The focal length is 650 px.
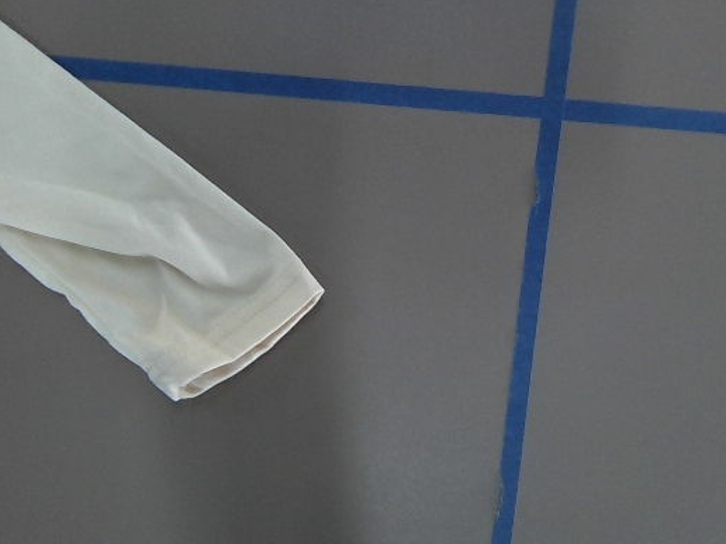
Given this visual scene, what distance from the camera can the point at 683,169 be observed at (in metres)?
0.299

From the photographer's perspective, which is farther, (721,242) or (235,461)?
(235,461)

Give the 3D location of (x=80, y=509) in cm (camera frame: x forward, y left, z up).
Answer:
(33.9, 14.4, -12.2)

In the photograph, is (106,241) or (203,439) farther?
(203,439)

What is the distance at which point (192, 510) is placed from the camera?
0.335 metres

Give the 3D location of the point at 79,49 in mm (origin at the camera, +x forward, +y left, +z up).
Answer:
(312, 133, 105)

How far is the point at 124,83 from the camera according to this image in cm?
31.3

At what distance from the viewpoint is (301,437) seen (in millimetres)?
326

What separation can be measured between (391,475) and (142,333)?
14.0cm

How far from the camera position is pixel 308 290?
0.307 meters

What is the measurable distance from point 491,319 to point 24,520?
26.0cm

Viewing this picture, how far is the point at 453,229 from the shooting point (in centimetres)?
30.9

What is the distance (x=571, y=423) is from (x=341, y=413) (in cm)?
11.4

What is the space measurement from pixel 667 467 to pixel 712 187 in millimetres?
138

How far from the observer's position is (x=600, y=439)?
31.6 centimetres

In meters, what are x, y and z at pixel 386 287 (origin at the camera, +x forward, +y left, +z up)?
(0.315, -0.011, -0.008)

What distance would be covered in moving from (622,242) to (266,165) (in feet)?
0.569

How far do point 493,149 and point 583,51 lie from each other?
6.0 cm

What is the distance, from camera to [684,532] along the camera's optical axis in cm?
31.9

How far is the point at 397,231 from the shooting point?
0.311m

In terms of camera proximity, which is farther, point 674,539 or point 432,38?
point 674,539
